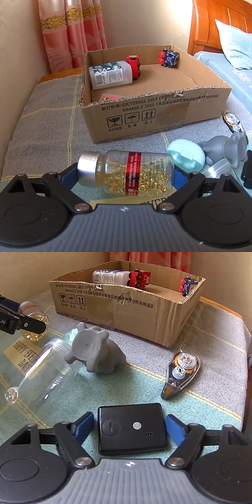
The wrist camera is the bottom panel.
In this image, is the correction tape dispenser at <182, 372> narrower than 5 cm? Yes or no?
yes
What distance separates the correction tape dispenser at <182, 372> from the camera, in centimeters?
Somewhere near 18.5 cm.
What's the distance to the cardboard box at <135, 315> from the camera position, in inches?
8.0 in from the camera.
